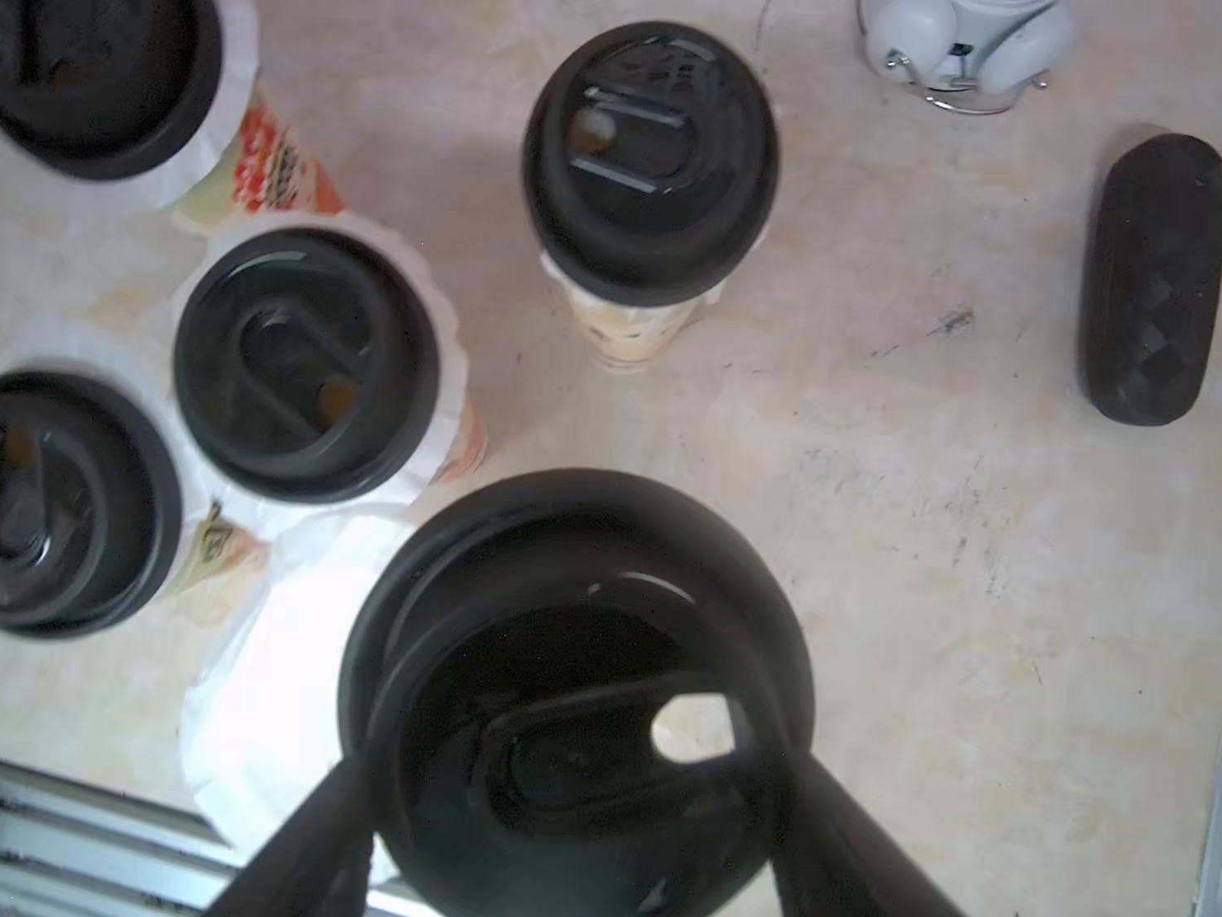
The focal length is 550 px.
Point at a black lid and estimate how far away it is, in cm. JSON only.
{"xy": [653, 156], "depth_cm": 18.4}
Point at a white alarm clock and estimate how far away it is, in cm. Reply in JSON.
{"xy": [971, 53], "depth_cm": 33.7}
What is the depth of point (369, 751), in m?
0.09
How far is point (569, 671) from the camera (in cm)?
9.4
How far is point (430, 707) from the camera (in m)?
0.09
